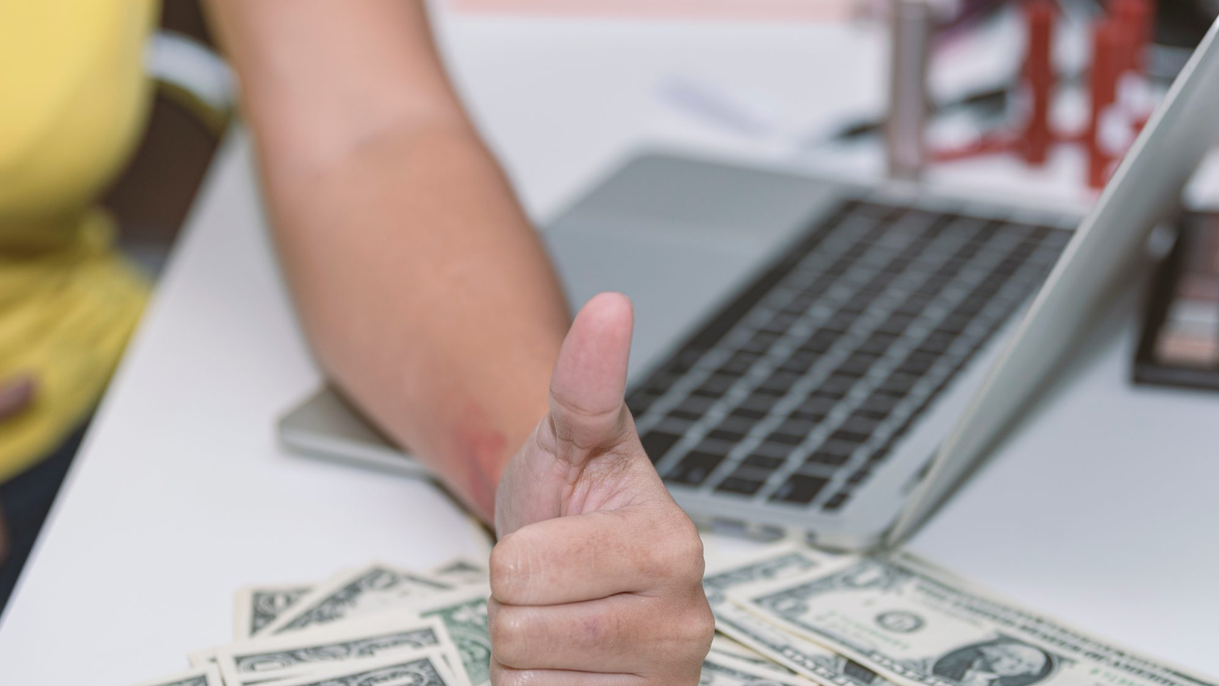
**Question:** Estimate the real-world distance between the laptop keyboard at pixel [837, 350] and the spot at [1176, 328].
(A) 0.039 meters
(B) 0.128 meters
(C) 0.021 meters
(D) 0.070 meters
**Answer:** (B)

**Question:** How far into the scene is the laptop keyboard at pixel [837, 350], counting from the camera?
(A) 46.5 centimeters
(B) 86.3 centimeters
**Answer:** (B)

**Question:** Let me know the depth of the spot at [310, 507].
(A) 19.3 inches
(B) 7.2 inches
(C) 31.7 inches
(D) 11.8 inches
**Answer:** (C)

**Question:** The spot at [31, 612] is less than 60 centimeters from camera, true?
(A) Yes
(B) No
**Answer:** (B)

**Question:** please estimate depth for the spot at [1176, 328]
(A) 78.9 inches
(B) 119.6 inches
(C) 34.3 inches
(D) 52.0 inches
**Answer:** (C)

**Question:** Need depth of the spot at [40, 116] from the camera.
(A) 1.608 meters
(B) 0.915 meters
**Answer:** (B)

